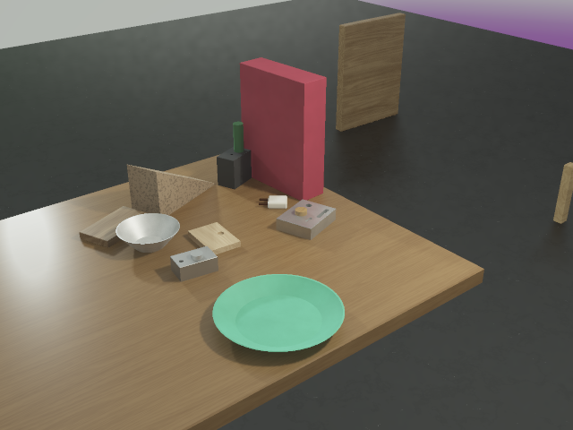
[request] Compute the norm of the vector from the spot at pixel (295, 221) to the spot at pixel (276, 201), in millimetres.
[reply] 107 mm.
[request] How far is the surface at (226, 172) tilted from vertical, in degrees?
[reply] 0°.
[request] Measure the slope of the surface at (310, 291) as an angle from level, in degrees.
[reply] 29°.
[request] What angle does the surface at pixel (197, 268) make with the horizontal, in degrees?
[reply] 89°.
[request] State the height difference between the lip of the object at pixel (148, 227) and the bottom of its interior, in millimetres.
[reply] 31 mm.
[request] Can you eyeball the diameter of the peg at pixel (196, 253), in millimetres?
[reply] 20 mm.
